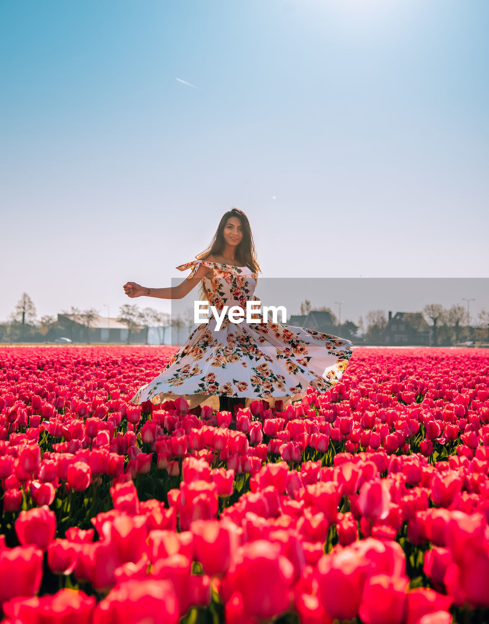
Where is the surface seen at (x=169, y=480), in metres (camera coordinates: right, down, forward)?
(-0.40, 0.90, 2.31)

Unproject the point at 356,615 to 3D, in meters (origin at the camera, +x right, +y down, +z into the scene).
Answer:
(0.28, 0.76, 1.08)

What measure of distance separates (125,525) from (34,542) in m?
0.42

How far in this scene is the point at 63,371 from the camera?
24.6ft

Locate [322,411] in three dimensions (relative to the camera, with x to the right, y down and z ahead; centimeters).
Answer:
(72, 92, 399)

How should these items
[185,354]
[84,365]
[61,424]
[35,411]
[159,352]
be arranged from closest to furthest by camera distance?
[61,424], [35,411], [185,354], [84,365], [159,352]

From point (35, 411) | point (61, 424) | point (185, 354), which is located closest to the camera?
point (61, 424)

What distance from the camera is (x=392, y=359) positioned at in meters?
12.3

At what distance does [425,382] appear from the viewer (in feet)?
20.5

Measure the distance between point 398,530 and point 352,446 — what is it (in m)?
1.37

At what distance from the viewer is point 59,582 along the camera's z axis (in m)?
1.29

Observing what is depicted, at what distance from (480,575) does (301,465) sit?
1471mm

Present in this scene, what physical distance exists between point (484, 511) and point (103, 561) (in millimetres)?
1345

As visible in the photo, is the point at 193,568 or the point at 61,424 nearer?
the point at 193,568

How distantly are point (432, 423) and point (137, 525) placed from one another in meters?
2.58

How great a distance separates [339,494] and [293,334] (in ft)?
13.2

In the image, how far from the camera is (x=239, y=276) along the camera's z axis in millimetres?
5293

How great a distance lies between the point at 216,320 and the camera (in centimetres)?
525

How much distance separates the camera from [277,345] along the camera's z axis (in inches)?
214

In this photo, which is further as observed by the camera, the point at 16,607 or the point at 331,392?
the point at 331,392

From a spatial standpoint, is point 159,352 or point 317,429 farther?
point 159,352

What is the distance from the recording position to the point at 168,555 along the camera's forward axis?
3.44ft

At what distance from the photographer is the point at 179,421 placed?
3295mm
